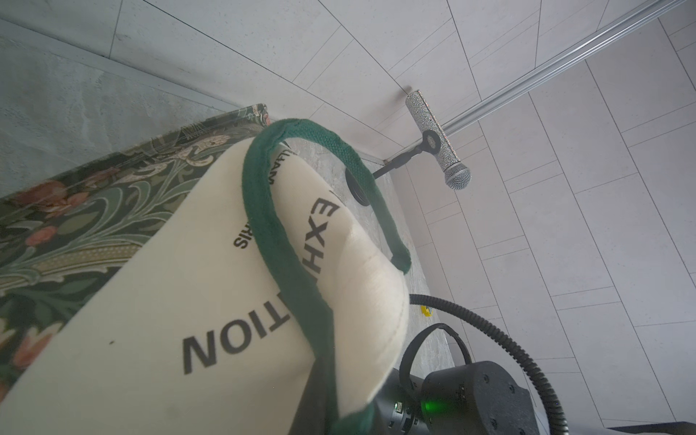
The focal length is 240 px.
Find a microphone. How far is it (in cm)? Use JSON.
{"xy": [458, 175], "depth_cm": 49.2}
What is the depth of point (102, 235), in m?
0.149
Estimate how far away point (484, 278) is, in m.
0.777
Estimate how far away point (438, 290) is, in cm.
86.6
